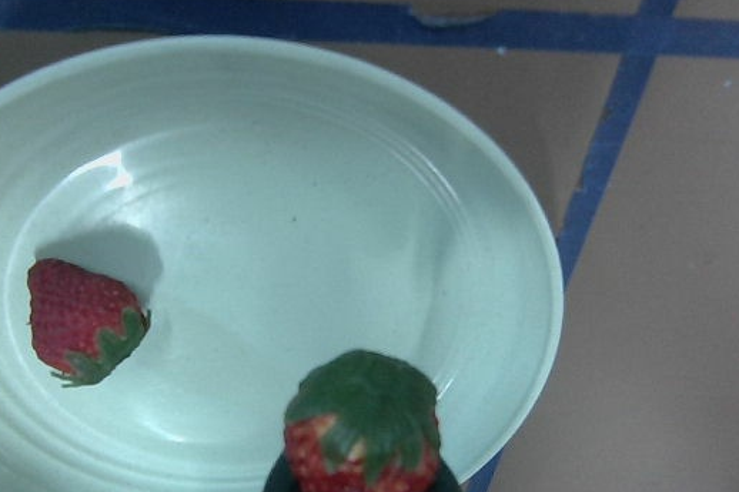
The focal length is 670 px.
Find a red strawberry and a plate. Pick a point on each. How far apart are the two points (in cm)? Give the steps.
Red strawberry: at (87, 320), depth ≈ 17.5 cm
Plate: at (300, 208), depth ≈ 18.6 cm
Gap in the image plane ≈ 6.3 cm
Depth gap = 18.6 - 17.5 = 1.1 cm
Total distance = √(gap in the image plane² + depth gap²) = √(6.3² + 1.1²) = 6.4 cm
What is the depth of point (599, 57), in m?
0.171
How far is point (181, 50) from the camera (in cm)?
13.6
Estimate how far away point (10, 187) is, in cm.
16.5
